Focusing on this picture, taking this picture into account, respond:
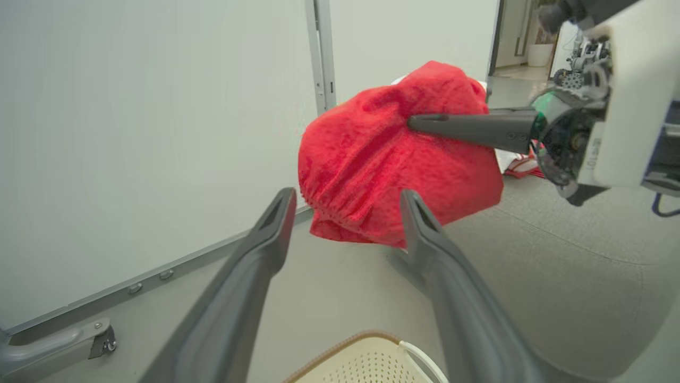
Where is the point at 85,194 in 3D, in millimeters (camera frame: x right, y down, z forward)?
(-594, 26, 580)

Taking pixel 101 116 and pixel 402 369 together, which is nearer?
pixel 402 369

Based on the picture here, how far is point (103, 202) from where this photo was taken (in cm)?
60.6

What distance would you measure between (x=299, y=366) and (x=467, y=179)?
572mm

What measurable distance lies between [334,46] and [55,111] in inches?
28.15

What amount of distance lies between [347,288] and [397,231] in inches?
23.58

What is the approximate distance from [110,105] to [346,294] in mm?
730

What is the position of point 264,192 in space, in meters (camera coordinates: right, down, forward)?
(-0.251, 0.031, 0.858)

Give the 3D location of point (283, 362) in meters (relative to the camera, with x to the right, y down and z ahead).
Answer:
(-0.126, 0.397, 0.565)

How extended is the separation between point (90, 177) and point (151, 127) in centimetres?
17.6

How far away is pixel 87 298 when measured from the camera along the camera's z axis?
2.140 feet

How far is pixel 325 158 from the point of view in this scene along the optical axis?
0.19 meters

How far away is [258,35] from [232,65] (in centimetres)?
10.8

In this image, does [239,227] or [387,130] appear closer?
[387,130]

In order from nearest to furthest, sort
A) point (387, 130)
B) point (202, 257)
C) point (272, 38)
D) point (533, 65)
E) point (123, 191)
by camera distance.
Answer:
1. point (387, 130)
2. point (123, 191)
3. point (272, 38)
4. point (202, 257)
5. point (533, 65)

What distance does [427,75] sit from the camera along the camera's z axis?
187 millimetres

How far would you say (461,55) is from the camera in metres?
1.20

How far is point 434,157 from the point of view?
0.19 metres

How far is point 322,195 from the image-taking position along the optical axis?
0.642 feet

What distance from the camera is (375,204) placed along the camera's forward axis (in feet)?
0.63

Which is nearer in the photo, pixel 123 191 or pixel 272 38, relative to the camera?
pixel 123 191

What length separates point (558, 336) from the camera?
0.40 metres

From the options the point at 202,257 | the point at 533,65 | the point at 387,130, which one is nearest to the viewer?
the point at 387,130
